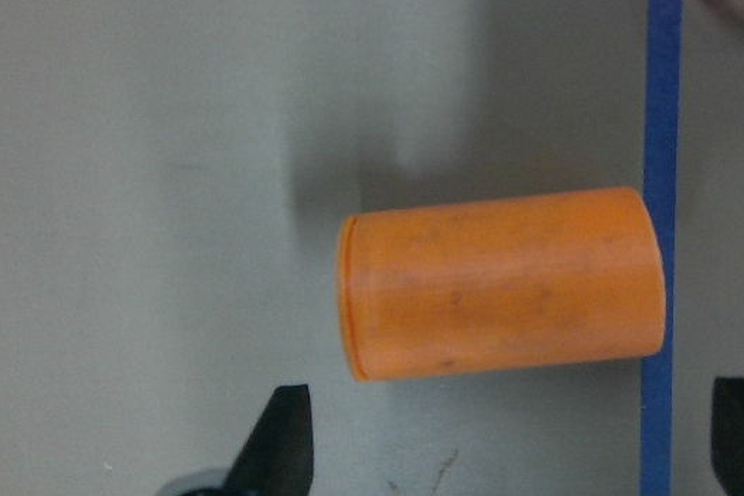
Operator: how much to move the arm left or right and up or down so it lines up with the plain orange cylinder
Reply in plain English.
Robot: 1.0 centimetres to the right and 2.9 centimetres up in the end effector's frame.
